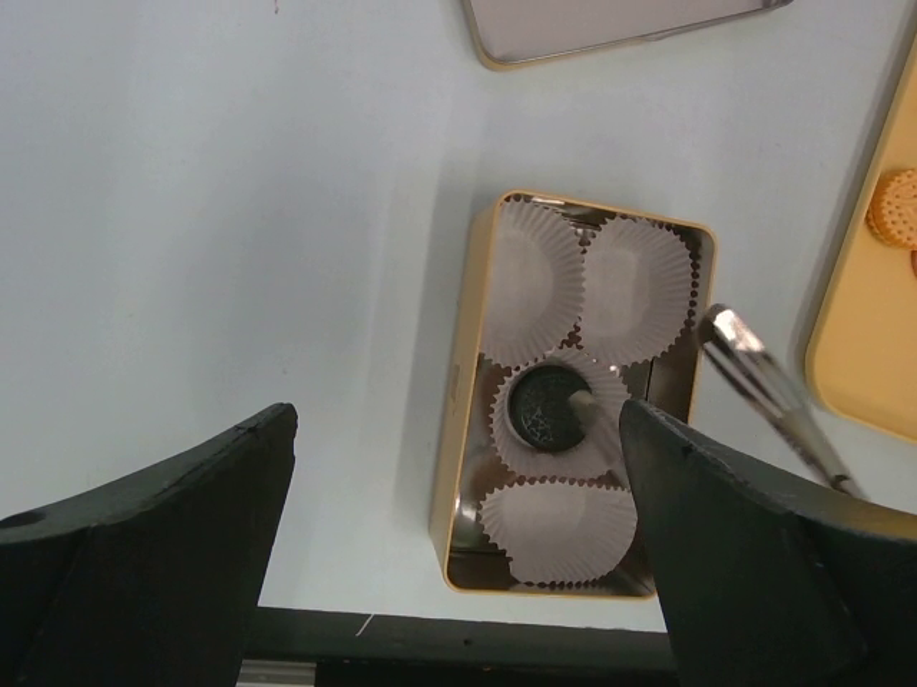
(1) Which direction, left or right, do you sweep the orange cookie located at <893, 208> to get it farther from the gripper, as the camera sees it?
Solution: Right
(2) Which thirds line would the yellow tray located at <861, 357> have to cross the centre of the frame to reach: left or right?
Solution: Left
